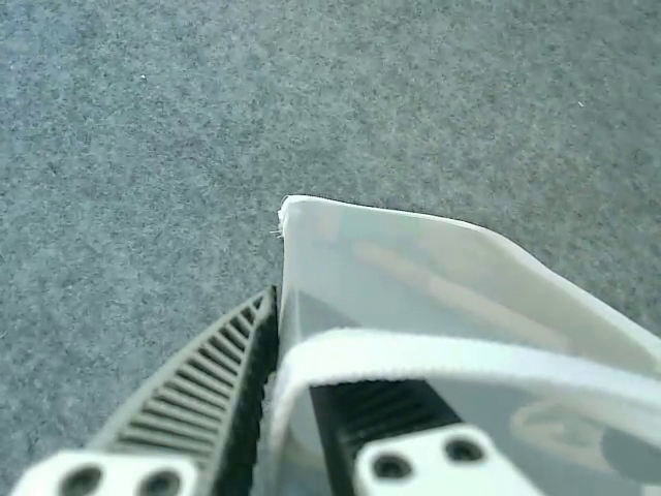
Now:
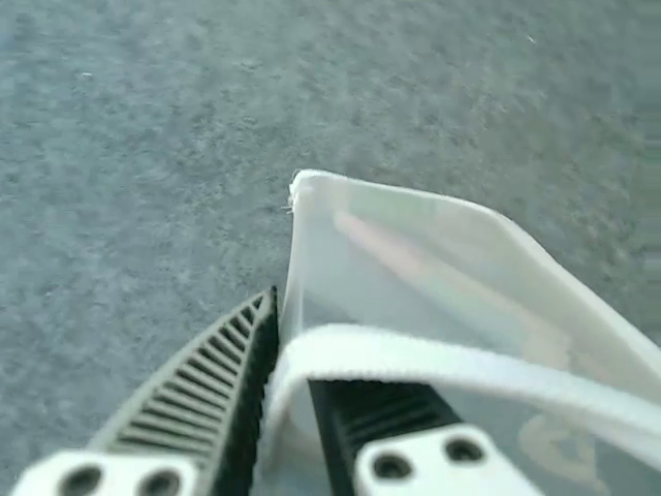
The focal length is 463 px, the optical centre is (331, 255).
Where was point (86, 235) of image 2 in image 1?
[117, 233]
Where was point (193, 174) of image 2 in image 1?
[232, 188]
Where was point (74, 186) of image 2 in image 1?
[113, 183]
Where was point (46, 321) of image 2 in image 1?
[64, 315]
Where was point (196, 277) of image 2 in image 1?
[221, 291]
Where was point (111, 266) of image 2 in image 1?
[137, 268]
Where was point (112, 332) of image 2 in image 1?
[128, 334]
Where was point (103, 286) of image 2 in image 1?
[127, 287]
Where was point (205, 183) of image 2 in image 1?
[242, 199]
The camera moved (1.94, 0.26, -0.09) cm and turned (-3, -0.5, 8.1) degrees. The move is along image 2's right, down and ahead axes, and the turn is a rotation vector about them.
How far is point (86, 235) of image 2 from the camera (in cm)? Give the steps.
Match in image 1: (117, 233)
Lens distortion: small
With the camera's turn undone = (117, 233) rotated by (3, 0.5, -8.1) degrees = (119, 239)
Parallax in x = 119 − 86 = 33 px
Pixels from centre = 119 − 331 = -212 px
Depth = (focal length × move right − pixels from centre × move ahead) ÷ parallax = (463 × 1.94 − (-212) × (-0.09)) ÷ 33 = (898.22 − 19.08) ÷ 33 = 879.14 ÷ 33 = 26.6 cm
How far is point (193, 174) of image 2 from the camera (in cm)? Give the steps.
Match in image 1: (232, 188)
Lens distortion: small
With the camera's turn undone = (232, 188) rotated by (3, 0.5, -8.1) degrees = (225, 178)
Parallax in x = 225 − 193 = 32 px
Pixels from centre = 225 − 331 = -106 px
Depth = (focal length × move right − pixels from centre × move ahead) ÷ parallax = (463 × 1.94 − (-106) × (-0.09)) ÷ 32 = (898.22 − 9.54) ÷ 32 = 888.68 ÷ 32 = 27.8 cm
